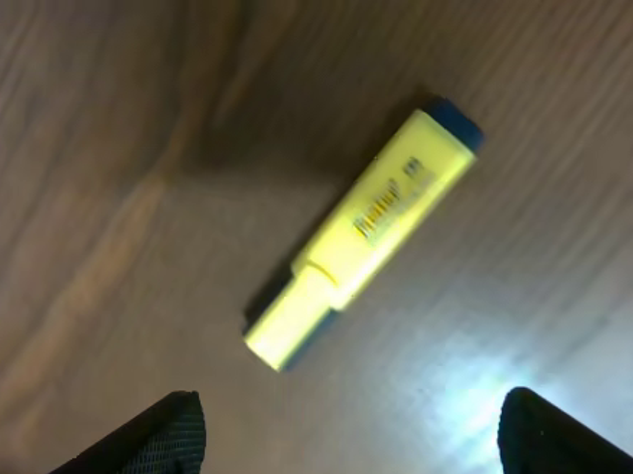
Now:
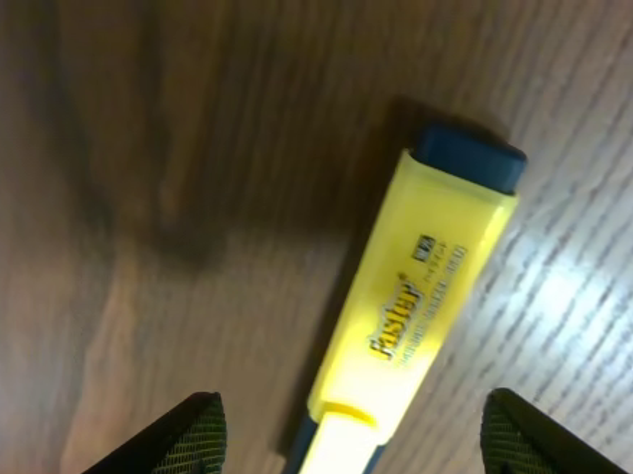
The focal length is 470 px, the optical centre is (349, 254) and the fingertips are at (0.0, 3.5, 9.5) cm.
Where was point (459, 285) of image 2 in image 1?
[425, 197]
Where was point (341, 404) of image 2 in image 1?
[318, 264]
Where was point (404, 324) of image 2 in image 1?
[382, 215]
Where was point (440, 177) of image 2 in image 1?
[436, 127]
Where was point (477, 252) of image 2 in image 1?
[443, 180]
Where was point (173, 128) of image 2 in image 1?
[241, 64]
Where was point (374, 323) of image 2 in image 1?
[362, 209]
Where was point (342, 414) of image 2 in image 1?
[317, 269]
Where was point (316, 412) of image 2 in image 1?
[297, 268]
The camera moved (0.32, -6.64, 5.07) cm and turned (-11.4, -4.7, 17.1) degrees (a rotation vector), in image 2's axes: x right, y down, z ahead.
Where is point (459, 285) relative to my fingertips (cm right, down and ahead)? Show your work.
Match in image 1: (425, 197)
Lens distortion: small
Corrected for the turn = (425, 197) rotated by (11.4, 4.7, -17.1) degrees = (434, 70)
Disparity in y = 70 - 285 = -215 px
Pixels from centre = 70 - 254 = -184 px
Depth = (focal length × move down - pixels from centre × move ahead) / disparity = (470 × (-6.64) - (-184) × 5.07) / (-215) = (-3120.8 - (-932.88)) / (-215) = -2187.92 / (-215) = 10.2 cm
Right of the camera = (x - centre x) × depth / focal length = (459 - 349) × 10.2 / 470 = 2.4 cm
Down from the camera = (y - centre y) × depth / focal length = (285 - 254) × 10.2 / 470 = 0.7 cm
Offset = (right, down, depth) - fingertips = (2.4, 0.7, 10.2) - (0.0, 3.5, 9.5) = (2.4, -2.8, 0.7) cm
Between the fingers? no
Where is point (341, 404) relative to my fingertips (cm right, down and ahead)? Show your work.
Match in image 1: (318, 264)
Lens distortion: small
Corrected for the turn = (318, 264) rotated by (11.4, 4.7, -17.1) degrees = (346, 174)
Disparity in y = 174 - 404 = -230 px
Pixels from centre = 174 - 254 = -80 px
Depth = (focal length × move down - pixels from centre × move ahead) / disparity = (470 × (-6.64) - (-80) × 5.07) / (-230) = (-3120.8 - (-405.6)) / (-230) = -2715.2 / (-230) = 11.8 cm
Right of the camera = (x - centre x) × depth / focal length = (341 - 349) × 11.8 / 470 = -0.2 cm
Down from the camera = (y - centre y) × depth / focal length = (404 - 254) × 11.8 / 470 = 3.8 cm
Offset = (right, down, depth) - fingertips = (-0.2, 3.8, 11.8) - (0.0, 3.5, 9.5) = (-0.2, 0.3, 2.3) cm
Between the fingers? no
